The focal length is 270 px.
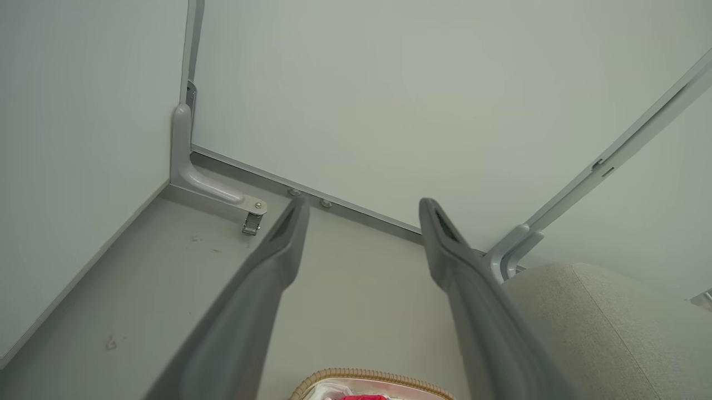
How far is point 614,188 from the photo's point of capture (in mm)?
725

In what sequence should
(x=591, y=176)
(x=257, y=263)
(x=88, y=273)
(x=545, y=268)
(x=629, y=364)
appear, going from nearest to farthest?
(x=257, y=263) < (x=629, y=364) < (x=88, y=273) < (x=545, y=268) < (x=591, y=176)

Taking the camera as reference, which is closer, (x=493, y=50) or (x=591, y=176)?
(x=493, y=50)

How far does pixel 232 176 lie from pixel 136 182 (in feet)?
1.031

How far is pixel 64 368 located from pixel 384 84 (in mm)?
709

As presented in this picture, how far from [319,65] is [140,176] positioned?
1.259ft

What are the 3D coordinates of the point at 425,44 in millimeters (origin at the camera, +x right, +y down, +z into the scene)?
(136, -287, 521)

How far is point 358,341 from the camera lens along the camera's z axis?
57.1 centimetres

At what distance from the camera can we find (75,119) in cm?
27.2

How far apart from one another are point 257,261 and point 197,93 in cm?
64.6

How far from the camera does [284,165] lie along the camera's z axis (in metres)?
0.697

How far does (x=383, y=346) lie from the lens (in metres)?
0.588

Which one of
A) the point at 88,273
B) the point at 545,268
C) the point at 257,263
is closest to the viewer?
the point at 257,263

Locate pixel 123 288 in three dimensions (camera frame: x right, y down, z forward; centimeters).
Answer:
(-40.8, 17.1, 45.6)

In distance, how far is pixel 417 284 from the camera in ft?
2.510

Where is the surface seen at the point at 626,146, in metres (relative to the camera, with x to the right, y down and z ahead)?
(0.689, -0.113, 0.658)

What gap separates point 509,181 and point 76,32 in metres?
0.838

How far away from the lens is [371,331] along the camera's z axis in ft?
1.969

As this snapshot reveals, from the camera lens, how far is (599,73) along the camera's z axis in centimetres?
54.6

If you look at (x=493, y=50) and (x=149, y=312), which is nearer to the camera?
(x=149, y=312)

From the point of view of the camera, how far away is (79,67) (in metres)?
0.250

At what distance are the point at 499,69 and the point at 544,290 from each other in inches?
18.10

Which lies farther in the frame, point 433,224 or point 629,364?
point 629,364
